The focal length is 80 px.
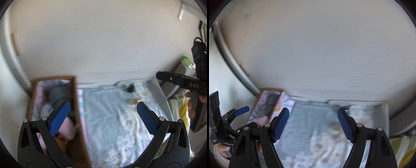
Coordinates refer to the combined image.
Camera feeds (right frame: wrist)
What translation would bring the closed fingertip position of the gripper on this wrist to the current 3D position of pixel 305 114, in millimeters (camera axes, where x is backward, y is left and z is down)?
(-199, 29, 82)

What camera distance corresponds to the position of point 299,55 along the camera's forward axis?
198mm

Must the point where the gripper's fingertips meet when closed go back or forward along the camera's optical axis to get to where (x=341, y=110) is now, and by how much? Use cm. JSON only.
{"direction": "back", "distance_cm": 3.2}

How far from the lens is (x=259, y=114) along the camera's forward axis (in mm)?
296

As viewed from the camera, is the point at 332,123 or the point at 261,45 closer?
the point at 261,45

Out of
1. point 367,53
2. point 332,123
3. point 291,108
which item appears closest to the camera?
point 367,53

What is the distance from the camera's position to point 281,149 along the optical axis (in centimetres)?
24.3

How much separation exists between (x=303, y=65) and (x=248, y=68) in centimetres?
29.3

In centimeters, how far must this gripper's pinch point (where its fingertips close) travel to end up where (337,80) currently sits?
13.6

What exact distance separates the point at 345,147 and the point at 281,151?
0.862ft

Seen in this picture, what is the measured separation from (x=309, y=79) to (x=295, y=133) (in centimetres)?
22.3

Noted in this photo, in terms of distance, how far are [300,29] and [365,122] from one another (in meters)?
0.352

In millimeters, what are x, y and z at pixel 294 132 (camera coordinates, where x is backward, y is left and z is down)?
(-281, 75, 190)

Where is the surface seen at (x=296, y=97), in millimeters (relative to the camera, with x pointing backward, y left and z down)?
(-370, 73, 50)

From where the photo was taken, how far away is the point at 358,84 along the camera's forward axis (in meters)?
0.213

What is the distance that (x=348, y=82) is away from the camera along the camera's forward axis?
0.217 metres

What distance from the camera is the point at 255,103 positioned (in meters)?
0.312

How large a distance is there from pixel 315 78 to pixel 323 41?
0.123m

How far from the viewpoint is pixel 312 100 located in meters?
0.356

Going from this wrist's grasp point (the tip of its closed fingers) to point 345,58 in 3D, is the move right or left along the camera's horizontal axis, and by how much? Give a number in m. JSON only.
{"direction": "right", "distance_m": 0.077}

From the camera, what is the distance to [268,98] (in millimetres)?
375

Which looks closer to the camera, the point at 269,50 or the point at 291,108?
the point at 269,50

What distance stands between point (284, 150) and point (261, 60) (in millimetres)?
369

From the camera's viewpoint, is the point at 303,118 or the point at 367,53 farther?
the point at 303,118

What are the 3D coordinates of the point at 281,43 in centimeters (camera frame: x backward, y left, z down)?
(-17.6, 8.0, -11.6)

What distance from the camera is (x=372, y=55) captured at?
0.131 metres

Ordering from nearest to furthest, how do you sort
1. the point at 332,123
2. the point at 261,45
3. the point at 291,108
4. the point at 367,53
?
1. the point at 367,53
2. the point at 261,45
3. the point at 332,123
4. the point at 291,108
